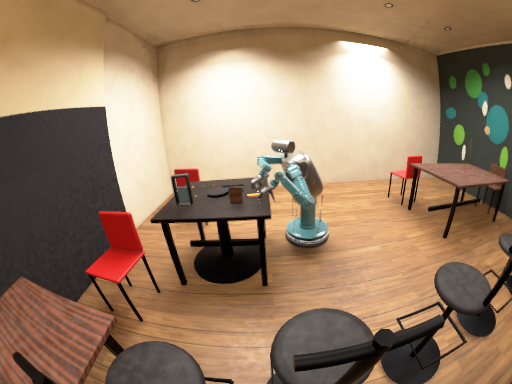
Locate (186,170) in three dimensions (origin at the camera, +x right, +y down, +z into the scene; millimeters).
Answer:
(-909, -281, 2604)

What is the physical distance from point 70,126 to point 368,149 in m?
4.965

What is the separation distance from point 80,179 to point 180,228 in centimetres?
153.9

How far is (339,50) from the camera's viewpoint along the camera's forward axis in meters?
3.222

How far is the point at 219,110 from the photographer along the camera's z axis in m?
3.736

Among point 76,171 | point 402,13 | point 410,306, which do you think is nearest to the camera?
point 410,306

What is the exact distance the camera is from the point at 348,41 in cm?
313.1

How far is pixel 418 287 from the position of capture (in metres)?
1.327

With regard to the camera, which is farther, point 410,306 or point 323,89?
point 323,89

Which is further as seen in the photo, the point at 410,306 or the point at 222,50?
the point at 222,50

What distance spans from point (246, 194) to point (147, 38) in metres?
3.601

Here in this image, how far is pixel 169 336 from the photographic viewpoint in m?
1.194

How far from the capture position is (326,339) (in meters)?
0.521

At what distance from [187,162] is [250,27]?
3018mm

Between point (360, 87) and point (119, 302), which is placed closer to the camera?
point (119, 302)

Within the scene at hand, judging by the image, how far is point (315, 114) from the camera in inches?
146.31

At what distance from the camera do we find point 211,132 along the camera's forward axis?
388.7 cm

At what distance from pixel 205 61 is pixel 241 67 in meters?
0.724

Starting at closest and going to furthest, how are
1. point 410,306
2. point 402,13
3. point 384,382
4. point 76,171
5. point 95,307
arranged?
point 384,382, point 410,306, point 95,307, point 76,171, point 402,13

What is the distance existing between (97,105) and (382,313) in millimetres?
3597

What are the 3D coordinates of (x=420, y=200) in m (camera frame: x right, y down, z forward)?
(2.970, 0.153, 2.928)

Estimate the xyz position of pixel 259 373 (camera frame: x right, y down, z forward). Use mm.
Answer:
(22, 1119, 937)

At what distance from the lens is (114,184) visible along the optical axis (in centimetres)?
228.8
